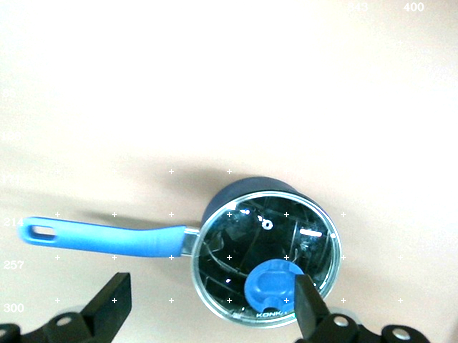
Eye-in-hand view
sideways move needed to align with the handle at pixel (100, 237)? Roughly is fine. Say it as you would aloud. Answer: left twelve centimetres
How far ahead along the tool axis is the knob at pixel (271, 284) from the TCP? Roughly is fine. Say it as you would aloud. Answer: nine centimetres
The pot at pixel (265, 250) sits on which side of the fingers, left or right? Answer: right
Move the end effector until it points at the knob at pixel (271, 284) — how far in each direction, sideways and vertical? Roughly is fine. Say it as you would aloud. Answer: right five centimetres and down five centimetres
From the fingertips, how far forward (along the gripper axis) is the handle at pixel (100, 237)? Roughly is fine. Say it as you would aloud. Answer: twelve centimetres
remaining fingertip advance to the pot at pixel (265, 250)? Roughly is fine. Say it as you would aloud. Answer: fourteen centimetres
